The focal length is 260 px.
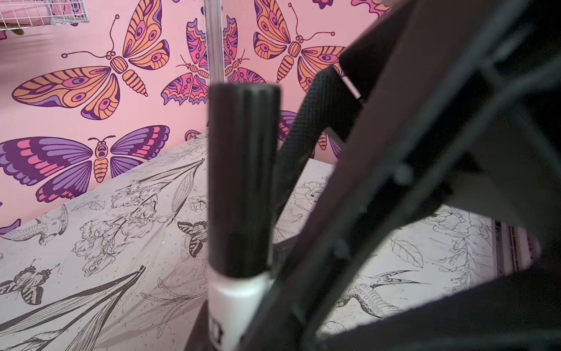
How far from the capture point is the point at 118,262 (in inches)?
15.02

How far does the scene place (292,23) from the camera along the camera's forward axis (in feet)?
2.030

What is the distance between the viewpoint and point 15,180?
0.406 m

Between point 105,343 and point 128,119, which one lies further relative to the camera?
point 128,119

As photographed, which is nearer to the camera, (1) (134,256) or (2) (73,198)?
(1) (134,256)

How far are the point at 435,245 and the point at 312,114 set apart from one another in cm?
46.0

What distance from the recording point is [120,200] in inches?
19.75

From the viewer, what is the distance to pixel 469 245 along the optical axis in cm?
48.3

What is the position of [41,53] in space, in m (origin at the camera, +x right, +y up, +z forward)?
(-0.432, 0.209, 0.396)

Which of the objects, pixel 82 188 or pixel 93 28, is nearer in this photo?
pixel 93 28

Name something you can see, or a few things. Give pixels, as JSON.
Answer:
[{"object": "black cap", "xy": [244, 179]}]

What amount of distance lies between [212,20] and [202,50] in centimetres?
8.0

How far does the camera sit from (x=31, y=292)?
0.323m

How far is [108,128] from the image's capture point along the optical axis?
53.6 centimetres

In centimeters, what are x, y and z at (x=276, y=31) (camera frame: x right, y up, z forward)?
(-1.4, 33.6, 64.4)

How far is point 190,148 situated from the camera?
0.704 metres

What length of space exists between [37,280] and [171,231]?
8.22 inches

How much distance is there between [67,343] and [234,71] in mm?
693
